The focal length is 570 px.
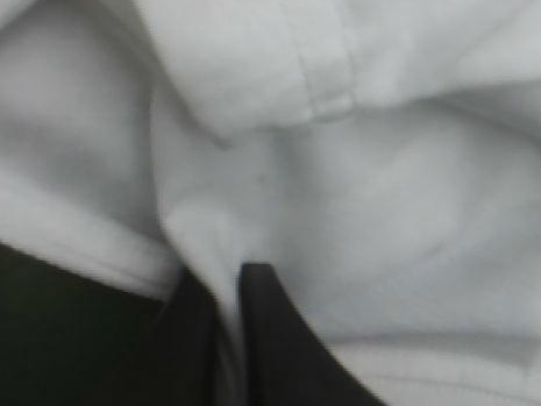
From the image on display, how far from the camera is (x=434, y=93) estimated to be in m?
0.111

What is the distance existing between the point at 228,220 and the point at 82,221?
0.028 metres

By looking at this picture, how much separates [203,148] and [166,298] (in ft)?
0.101

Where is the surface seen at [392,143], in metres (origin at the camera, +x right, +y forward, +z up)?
(0.024, 0.117, 0.012)

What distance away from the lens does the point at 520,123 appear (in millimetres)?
118

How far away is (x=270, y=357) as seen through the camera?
0.084m

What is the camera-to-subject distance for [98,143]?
0.106m

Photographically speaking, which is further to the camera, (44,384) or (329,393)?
(44,384)

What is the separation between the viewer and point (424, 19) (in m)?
0.102

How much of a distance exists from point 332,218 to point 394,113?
0.080ft

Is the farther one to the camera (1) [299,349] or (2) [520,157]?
(2) [520,157]

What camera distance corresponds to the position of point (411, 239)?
124 mm

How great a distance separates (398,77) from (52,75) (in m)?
0.063

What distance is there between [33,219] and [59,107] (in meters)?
0.022

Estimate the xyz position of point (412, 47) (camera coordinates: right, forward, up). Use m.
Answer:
(0.025, 0.104, 0.028)

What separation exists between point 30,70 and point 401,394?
10.2 centimetres

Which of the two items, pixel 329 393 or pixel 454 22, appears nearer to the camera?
pixel 329 393

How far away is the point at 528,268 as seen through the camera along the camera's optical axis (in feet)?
0.425

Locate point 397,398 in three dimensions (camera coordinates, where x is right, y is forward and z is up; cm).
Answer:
(2.7, 13.2, -4.2)

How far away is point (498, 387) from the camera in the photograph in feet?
0.441

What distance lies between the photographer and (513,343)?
0.441 ft
